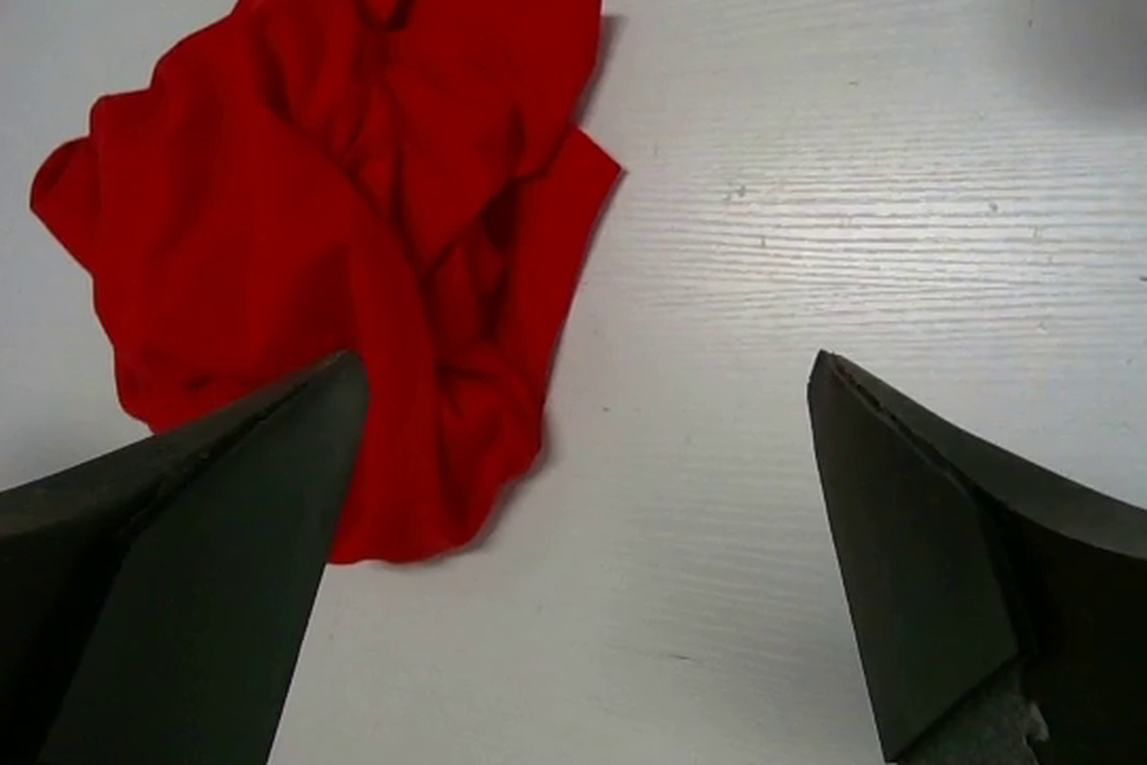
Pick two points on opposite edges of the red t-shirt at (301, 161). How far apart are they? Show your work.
Real span: about 21.3 cm
Opposite edges: (161, 60), (557, 346)
Apparent span = sqrt((557 - 161)^2 + (346 - 60)^2) = 488 px
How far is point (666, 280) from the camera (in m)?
0.328
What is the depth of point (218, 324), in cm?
29.6
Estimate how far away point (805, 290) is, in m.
0.305
